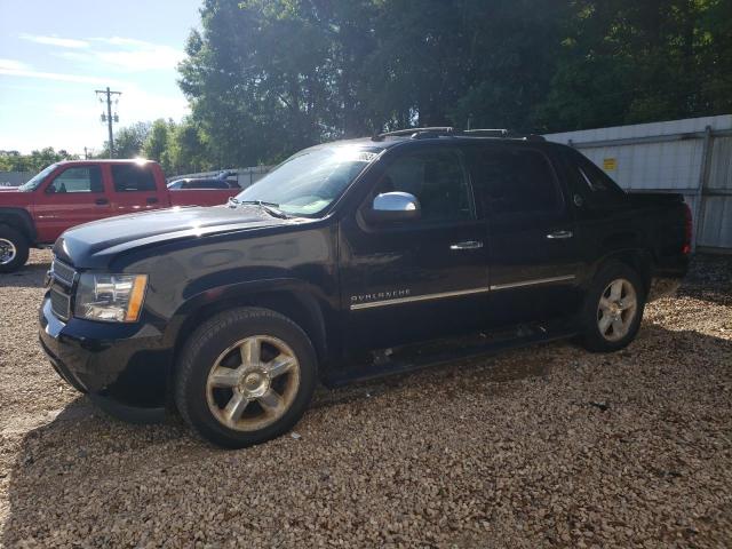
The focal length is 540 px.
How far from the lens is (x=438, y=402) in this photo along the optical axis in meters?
3.72

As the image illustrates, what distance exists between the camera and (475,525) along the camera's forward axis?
2.43 m

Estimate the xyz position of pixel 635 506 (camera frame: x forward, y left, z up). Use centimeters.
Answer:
(254, -127, -109)

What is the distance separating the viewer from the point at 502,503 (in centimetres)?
258

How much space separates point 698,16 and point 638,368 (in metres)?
19.6

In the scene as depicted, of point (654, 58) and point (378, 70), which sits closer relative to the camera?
point (654, 58)

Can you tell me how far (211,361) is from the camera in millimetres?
2924

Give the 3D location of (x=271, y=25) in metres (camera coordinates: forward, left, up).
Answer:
(27.33, 4.78, 12.59)

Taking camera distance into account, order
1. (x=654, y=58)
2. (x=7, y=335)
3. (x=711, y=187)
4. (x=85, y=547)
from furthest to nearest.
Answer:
(x=654, y=58)
(x=711, y=187)
(x=7, y=335)
(x=85, y=547)

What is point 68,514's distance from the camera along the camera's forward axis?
253 cm

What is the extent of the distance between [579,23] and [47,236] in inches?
812

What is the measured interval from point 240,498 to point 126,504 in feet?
1.77

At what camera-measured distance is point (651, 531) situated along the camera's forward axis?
2371 mm

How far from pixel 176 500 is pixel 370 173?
2171mm

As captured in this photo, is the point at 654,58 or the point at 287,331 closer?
the point at 287,331

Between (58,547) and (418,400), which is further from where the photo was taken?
(418,400)

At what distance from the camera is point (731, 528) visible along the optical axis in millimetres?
2387

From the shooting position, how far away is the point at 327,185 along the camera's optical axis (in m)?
3.59

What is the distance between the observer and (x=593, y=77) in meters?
18.2

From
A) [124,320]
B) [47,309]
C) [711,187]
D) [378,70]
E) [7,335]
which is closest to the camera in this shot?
[124,320]

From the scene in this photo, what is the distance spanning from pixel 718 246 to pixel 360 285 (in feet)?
28.6

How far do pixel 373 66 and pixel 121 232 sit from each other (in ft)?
76.1

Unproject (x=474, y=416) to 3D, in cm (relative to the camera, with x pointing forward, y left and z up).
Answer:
(349, -70, -92)
